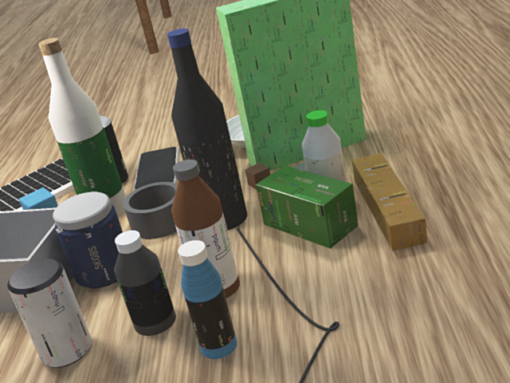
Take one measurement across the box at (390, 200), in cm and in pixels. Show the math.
Physical size ~ 5.6 cm
Edge pixels: (371, 211), (406, 192)
Apparent size = sqrt((406 - 371)**2 + (211 - 192)**2) = 40 px
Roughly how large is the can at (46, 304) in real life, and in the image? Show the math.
Physical size ~ 13.2 cm
Edge pixels: (29, 263), (70, 363)
Apparent size = sqrt((70 - 29)**2 + (363 - 263)**2) = 108 px
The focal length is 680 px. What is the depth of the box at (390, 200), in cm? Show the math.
Distance from the camera = focal length * physical size / apparent size = 680 * 5.6 / 40 = 95.2 cm
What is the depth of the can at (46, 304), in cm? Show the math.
Distance from the camera = focal length * physical size / apparent size = 680 * 13.2 / 108 = 83.1 cm
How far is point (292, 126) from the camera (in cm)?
115.2
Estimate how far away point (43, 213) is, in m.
1.014
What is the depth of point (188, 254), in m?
0.732
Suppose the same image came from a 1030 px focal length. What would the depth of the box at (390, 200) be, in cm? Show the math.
Distance from the camera = focal length * physical size / apparent size = 1030 * 5.6 / 40 = 144.2 cm
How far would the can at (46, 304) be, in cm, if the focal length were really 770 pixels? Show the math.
Distance from the camera = focal length * physical size / apparent size = 770 * 13.2 / 108 = 94.1 cm
